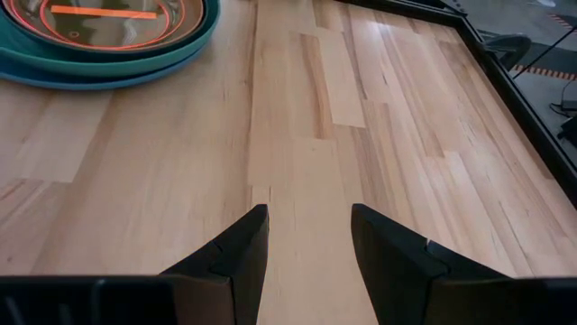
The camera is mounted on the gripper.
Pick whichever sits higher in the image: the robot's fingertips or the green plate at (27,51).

In the image, the green plate at (27,51) appears higher than the robot's fingertips.

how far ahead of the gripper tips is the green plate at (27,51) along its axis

Still 192 mm.

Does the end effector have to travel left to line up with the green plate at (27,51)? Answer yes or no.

Yes.

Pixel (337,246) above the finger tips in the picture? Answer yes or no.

No.

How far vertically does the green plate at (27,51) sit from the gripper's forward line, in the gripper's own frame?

Move 60 mm up.

